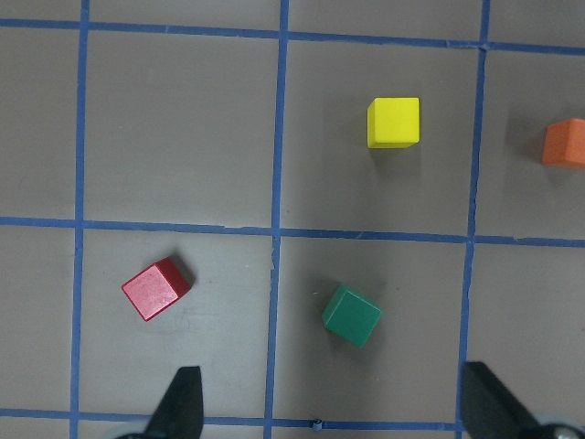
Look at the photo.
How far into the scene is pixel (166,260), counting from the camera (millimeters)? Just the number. 508
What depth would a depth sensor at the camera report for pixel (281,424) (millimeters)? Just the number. 529
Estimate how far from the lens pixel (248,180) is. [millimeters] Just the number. 517
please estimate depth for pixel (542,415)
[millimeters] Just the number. 536
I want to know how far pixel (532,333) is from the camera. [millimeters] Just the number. 532
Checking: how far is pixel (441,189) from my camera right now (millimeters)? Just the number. 523
